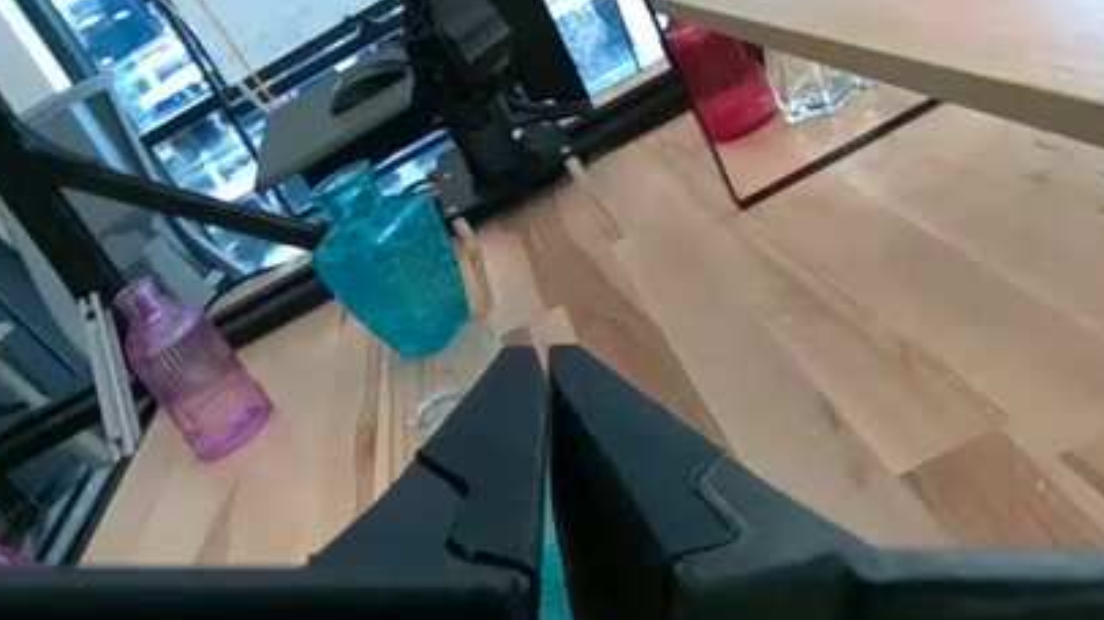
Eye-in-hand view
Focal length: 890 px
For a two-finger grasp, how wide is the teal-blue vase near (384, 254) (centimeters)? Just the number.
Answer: 8.7
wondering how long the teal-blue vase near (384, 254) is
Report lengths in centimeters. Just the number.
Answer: 13.3
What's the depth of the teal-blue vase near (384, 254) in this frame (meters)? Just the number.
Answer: 0.556
